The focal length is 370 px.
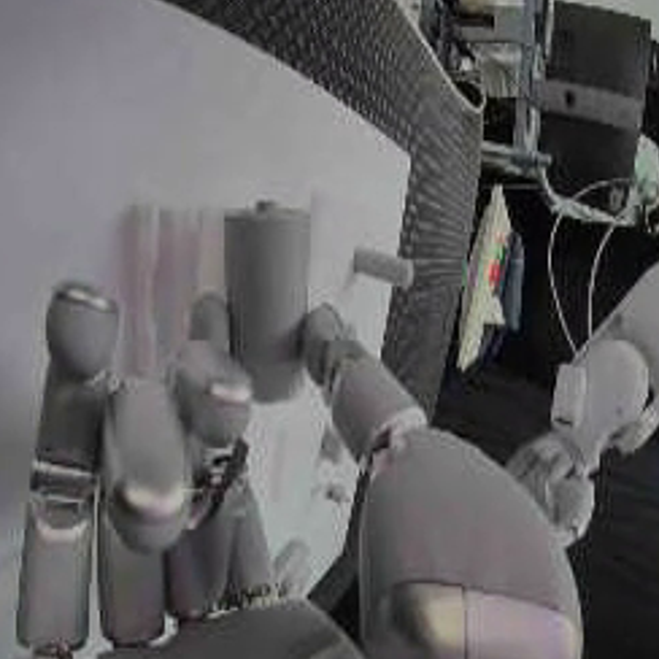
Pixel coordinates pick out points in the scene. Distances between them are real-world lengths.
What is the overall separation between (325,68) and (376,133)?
75mm

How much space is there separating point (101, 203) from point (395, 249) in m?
0.280

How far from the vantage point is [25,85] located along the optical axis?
7.8 centimetres

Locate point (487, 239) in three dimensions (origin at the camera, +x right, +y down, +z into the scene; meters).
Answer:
(0.619, -0.291, 1.350)

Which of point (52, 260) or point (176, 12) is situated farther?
point (176, 12)

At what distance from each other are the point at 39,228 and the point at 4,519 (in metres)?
0.087

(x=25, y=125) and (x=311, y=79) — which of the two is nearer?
(x=25, y=125)

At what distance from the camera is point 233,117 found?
0.153 metres

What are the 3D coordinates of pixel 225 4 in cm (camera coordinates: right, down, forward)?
(-4.2, -12.0, 13.7)

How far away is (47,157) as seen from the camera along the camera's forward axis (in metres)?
0.089

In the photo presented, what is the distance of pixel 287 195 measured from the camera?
196 millimetres

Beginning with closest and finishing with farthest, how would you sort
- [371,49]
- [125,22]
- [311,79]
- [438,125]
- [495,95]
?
[125,22]
[311,79]
[371,49]
[438,125]
[495,95]

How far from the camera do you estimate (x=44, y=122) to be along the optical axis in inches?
3.38

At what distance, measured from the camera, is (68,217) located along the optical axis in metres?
0.100

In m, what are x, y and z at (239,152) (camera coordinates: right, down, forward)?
(-0.040, -0.068, 0.160)

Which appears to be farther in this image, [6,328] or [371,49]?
[371,49]

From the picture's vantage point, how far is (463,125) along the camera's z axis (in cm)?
49.4

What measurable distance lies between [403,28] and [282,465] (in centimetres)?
31.8

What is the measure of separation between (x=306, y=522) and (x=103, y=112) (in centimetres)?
29.5

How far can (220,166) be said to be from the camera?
6.00 inches

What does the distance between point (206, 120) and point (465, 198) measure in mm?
529

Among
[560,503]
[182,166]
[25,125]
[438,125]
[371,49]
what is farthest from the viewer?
[438,125]

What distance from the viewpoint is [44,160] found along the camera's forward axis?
3.49 inches
